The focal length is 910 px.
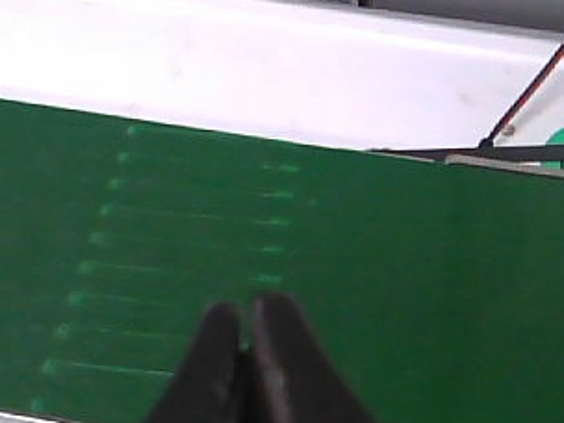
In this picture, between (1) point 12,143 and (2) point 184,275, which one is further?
(1) point 12,143

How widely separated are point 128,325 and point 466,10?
0.329 metres

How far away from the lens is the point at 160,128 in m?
0.410

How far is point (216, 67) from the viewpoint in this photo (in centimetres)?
53.0

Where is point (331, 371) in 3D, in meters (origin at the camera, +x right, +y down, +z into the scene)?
(0.005, 0.016, 0.093)

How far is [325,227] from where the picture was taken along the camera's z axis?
0.384 metres

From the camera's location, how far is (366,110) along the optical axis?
517mm

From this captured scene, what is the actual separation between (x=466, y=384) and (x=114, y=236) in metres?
0.148

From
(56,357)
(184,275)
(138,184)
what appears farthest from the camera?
(138,184)

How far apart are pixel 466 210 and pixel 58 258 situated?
171 millimetres

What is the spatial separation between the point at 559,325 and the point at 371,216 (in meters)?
0.084

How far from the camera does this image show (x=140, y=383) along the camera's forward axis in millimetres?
337

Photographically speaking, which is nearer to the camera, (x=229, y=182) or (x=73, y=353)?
(x=73, y=353)

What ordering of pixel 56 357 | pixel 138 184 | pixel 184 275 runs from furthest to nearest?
pixel 138 184 → pixel 184 275 → pixel 56 357

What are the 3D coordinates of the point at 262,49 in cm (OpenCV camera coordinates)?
(-1.2, -9.7, 54.2)

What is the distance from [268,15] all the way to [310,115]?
0.289 ft

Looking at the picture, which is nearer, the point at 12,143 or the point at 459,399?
the point at 459,399

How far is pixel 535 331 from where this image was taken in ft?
1.182

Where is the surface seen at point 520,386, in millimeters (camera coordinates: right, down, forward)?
(86, 63, 346)

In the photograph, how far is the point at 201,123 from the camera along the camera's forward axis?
502mm

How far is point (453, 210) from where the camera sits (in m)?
0.393

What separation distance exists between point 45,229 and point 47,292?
0.100 ft

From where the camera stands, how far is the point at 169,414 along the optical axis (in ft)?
0.283
